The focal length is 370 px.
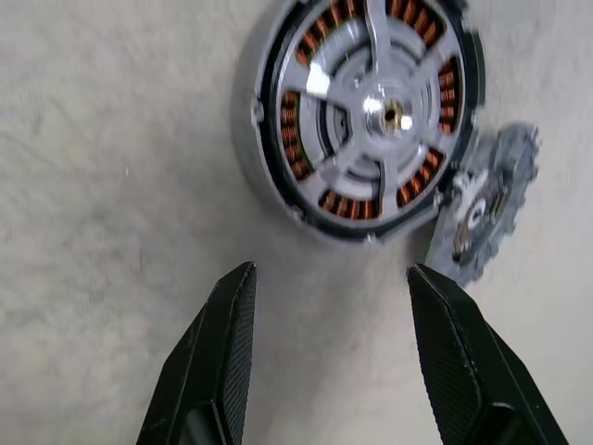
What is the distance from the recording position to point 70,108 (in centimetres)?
9.5

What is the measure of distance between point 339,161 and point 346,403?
128 mm

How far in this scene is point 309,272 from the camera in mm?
147

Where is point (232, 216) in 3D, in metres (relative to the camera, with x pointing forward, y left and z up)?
(0.125, 0.021, 0.002)

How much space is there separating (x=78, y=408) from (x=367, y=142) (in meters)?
0.130

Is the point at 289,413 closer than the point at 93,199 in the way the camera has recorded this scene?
No

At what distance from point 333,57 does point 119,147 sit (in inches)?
2.66

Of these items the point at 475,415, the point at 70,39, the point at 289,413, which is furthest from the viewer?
the point at 289,413

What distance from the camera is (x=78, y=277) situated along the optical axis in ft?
0.357

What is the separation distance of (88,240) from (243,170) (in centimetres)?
5.1

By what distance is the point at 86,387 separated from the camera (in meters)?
0.118

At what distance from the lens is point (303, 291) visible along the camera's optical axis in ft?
0.488

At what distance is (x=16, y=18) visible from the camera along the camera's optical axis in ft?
0.279

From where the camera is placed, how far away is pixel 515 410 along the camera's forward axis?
6.0 centimetres

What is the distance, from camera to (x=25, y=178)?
9.5 cm

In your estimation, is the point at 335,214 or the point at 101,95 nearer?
the point at 101,95

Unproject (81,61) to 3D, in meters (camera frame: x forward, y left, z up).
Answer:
(0.093, 0.055, 0.041)

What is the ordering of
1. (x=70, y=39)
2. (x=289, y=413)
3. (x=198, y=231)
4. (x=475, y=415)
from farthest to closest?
(x=289, y=413), (x=198, y=231), (x=70, y=39), (x=475, y=415)

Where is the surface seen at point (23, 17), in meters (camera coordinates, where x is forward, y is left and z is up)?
(0.086, 0.064, 0.049)

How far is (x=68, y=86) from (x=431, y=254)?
0.143 metres

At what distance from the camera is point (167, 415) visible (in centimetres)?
6.0

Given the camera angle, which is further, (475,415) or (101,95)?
(101,95)

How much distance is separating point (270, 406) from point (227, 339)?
10.4 centimetres
